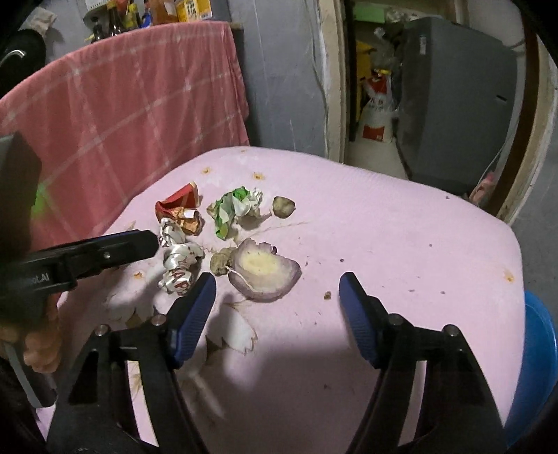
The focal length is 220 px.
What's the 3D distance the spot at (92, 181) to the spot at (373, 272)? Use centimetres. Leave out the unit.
34.0
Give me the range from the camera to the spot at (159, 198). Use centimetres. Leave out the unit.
23.0
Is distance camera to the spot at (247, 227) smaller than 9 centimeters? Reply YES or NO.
NO
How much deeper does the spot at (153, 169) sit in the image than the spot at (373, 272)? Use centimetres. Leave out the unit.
17.8
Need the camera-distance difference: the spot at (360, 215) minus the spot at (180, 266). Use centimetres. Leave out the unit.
3.8
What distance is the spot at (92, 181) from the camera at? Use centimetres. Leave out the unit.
21.2
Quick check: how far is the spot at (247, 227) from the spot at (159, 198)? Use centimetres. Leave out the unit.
12.6
